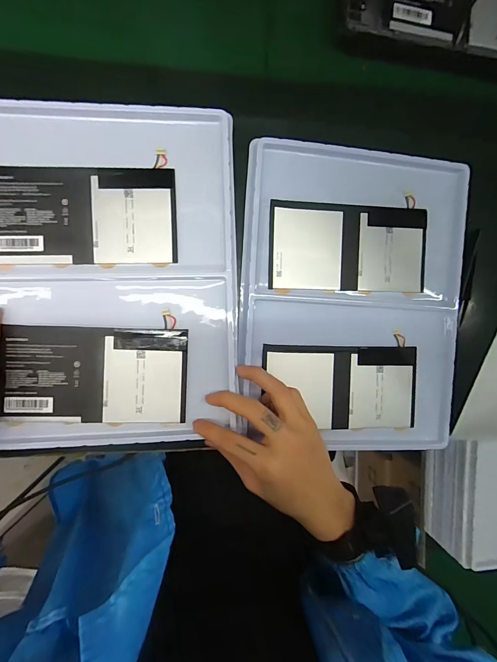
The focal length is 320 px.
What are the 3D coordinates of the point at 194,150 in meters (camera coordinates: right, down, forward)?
(-0.053, -0.176, 0.317)

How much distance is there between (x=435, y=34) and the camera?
13.58 inches

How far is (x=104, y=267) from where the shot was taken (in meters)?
0.312

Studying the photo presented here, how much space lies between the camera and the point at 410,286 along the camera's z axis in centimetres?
36.2

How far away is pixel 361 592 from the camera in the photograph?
31.3 cm

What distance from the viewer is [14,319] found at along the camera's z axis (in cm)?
30.8

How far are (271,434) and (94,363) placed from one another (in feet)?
0.592

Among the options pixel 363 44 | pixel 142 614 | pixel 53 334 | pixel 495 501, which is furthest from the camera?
pixel 495 501

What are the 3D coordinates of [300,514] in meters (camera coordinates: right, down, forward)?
(0.048, 0.169, 0.299)

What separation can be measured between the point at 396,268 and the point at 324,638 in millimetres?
339

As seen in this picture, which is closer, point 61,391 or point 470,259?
point 61,391

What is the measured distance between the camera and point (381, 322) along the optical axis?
1.199 feet

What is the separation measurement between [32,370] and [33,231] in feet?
0.429

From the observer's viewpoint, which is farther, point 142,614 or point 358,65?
point 358,65

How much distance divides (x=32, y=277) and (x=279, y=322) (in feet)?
0.808

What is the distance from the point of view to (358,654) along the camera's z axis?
0.228 meters

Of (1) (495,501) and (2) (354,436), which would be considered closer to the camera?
(2) (354,436)

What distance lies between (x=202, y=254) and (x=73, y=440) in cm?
21.8

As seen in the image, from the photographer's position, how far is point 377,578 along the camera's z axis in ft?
1.012

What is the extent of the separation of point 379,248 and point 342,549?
1.001 ft

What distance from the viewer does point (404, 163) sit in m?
0.350

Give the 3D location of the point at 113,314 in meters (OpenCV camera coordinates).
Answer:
(-0.130, -0.016, 0.314)

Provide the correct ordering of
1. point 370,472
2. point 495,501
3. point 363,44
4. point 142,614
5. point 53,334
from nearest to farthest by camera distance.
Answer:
1. point 142,614
2. point 53,334
3. point 363,44
4. point 495,501
5. point 370,472
